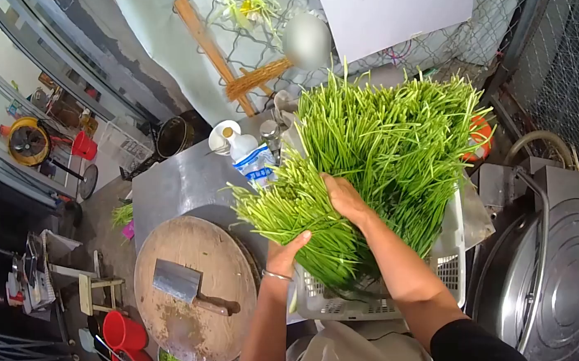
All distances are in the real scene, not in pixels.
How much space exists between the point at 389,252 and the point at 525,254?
42.9cm

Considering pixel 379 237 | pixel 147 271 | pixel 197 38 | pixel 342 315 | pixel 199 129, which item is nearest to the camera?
pixel 379 237

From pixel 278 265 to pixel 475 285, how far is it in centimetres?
63.0

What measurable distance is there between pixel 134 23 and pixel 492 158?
6.130 feet

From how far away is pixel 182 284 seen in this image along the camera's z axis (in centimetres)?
64.8

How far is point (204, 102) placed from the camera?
83.9cm

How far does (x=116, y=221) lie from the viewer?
4.971 feet

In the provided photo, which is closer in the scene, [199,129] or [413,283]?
[413,283]

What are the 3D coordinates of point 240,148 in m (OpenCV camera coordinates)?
(-0.130, -0.084, 0.666)

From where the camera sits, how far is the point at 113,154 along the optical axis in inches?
65.29

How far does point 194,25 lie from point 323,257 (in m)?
0.693

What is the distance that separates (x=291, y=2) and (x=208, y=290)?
87.4 cm

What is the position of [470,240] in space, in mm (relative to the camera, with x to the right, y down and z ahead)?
(498, 183, 567)

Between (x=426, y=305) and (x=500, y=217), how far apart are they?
0.594m

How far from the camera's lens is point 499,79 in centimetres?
103.2

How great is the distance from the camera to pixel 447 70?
3.567 feet

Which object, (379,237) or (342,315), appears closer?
(379,237)

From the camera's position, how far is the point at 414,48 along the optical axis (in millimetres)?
851

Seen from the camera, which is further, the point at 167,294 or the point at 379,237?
the point at 167,294

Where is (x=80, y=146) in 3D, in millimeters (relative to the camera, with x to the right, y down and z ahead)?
(-2113, -267, 1905)

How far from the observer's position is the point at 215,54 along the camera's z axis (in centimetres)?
71.4

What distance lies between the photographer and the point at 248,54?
0.773m

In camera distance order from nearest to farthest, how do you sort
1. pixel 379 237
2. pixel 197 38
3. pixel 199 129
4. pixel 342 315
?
pixel 379 237 → pixel 342 315 → pixel 197 38 → pixel 199 129
